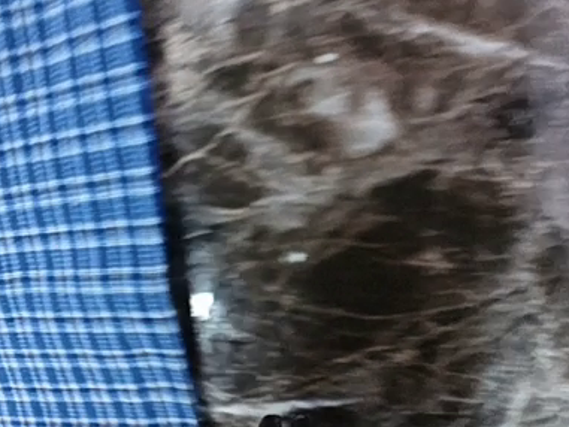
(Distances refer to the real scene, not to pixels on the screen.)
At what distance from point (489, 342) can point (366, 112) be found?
51mm

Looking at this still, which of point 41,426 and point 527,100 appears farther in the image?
point 41,426

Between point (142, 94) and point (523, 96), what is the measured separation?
68 millimetres

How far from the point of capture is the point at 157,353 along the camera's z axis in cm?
9.9

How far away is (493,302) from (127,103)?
0.078 meters

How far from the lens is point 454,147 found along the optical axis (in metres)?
0.085

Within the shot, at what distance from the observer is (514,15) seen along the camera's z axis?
0.256 feet

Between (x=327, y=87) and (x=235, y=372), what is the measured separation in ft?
0.195

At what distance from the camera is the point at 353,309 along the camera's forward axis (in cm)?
9.5

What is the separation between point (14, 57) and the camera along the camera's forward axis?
3.46 inches

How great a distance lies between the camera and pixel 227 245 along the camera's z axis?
0.311 feet

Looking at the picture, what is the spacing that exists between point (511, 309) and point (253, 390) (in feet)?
0.179

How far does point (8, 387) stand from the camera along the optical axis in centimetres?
10.4

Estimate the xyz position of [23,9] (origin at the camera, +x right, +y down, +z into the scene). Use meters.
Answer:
(-0.051, -0.039, 0.086)

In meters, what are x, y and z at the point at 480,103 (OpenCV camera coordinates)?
(0.034, -0.019, 0.083)

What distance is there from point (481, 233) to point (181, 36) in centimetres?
6.5

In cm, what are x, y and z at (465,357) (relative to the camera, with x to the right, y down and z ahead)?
(3.6, 2.9, 9.5)

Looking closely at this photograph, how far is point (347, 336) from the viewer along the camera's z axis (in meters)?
0.097

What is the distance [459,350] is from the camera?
95 mm
